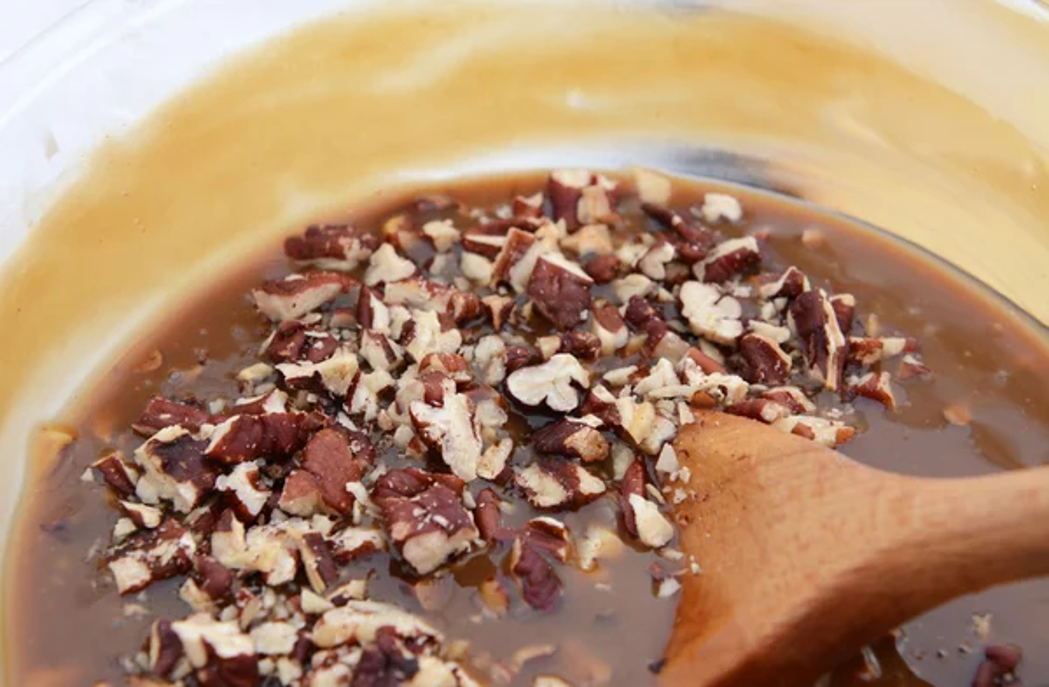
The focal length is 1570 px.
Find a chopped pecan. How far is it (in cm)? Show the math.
Location: (259, 436)
Endpoints: (207, 446), (315, 425)
Size in pixels = √((315 − 207)² + (446 − 425)²) = 110 px
Real size ≈ 1.4 cm
Depth = focal length × real size ÷ size in pixels = 1570 × 1.4 ÷ 110 = 20.0 cm
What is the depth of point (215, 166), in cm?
23.6
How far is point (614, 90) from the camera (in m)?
0.26
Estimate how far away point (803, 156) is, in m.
0.25
